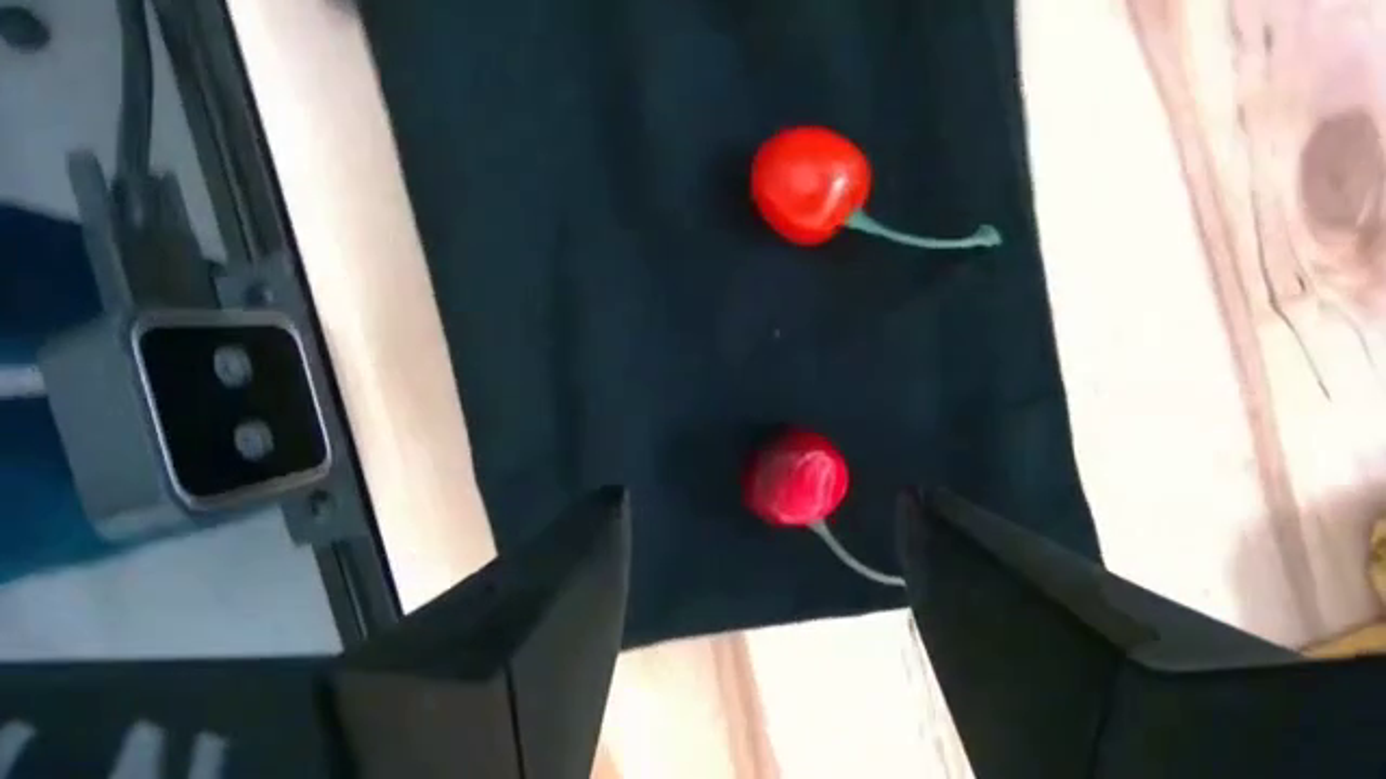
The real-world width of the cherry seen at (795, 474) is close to 2.2 centimetres.
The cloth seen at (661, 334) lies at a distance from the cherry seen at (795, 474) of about 4.4 centimetres.
